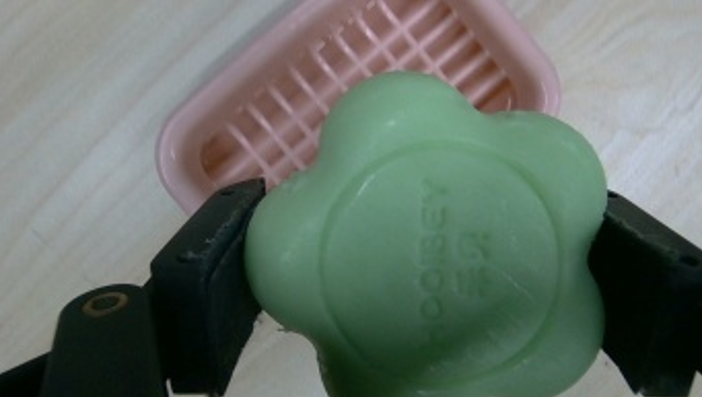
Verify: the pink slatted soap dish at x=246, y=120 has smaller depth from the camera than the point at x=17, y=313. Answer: Yes.
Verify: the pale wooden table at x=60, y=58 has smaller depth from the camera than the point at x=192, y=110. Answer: No.
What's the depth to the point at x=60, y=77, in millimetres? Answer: 176
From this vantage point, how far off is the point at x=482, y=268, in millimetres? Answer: 72
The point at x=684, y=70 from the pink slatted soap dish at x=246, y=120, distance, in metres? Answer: 0.173
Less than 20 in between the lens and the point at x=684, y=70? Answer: Yes.
